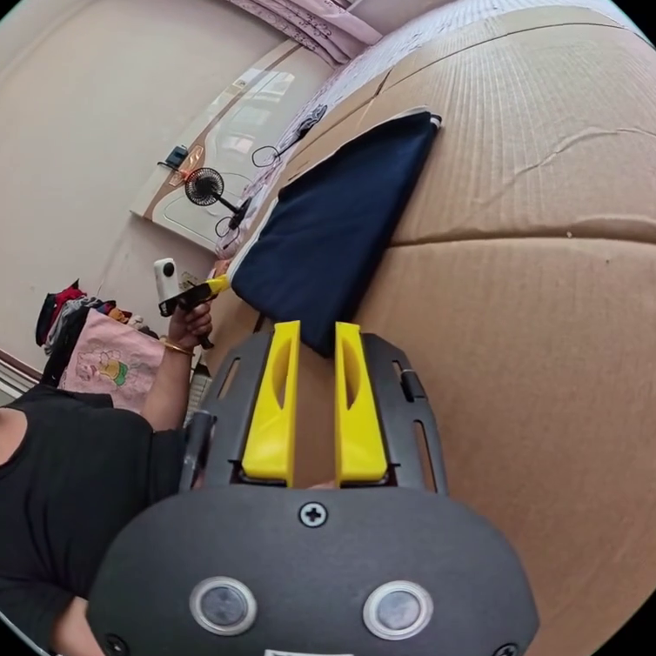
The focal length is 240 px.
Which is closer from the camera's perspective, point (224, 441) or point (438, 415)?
point (224, 441)

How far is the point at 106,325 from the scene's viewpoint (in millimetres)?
1008

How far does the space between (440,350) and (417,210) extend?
15.9cm

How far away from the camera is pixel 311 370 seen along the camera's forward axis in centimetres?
27.9

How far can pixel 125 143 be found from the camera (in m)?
1.104

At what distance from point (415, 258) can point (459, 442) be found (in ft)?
0.521

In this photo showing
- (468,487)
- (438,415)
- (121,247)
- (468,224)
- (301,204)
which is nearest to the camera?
(468,487)

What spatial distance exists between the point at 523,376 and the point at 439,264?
11.4 centimetres

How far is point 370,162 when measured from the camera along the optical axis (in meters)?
0.306

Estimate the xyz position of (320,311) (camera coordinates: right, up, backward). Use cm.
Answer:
(-0.8, 1.9, -26.3)

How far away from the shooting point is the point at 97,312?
3.273ft

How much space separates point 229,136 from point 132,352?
1.687 metres

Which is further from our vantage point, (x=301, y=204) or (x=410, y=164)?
(x=301, y=204)

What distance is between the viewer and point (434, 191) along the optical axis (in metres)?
0.226

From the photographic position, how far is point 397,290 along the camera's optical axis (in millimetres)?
218

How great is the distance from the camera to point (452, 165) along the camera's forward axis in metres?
0.217

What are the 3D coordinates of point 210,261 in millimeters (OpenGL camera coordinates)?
(-869, 499, -1652)

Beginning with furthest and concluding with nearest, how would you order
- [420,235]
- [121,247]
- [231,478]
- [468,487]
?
[121,247], [420,235], [468,487], [231,478]

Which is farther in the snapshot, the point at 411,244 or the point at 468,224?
the point at 411,244

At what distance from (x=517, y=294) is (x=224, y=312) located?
73.3 centimetres

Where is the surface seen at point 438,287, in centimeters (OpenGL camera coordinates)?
(9.0, 3.2, -18.5)

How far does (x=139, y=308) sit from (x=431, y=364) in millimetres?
1945

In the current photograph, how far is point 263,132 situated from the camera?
155.1 centimetres
